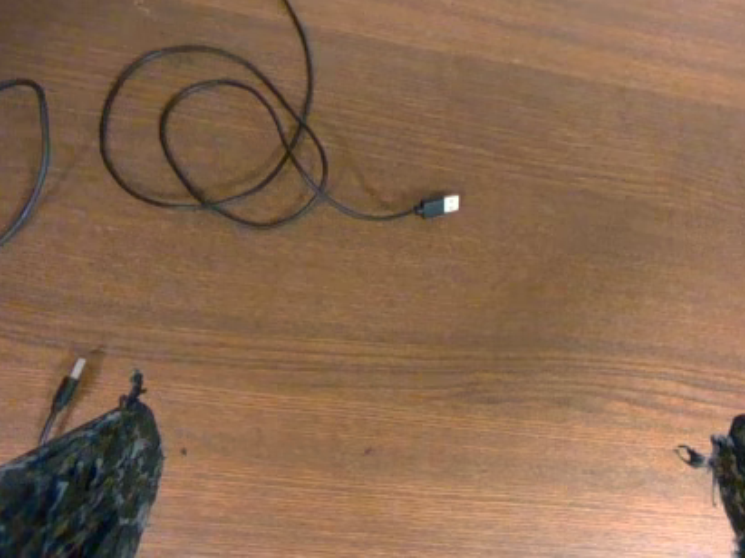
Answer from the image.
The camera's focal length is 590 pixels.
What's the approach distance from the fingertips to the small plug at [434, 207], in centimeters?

32.6

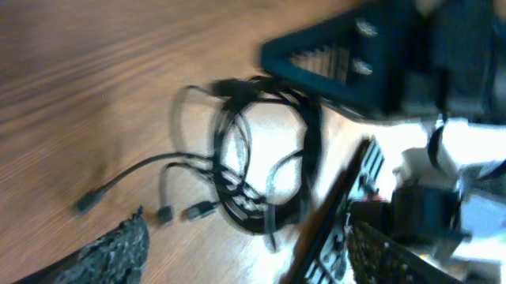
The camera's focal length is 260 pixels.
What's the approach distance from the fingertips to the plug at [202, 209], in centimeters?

15.3

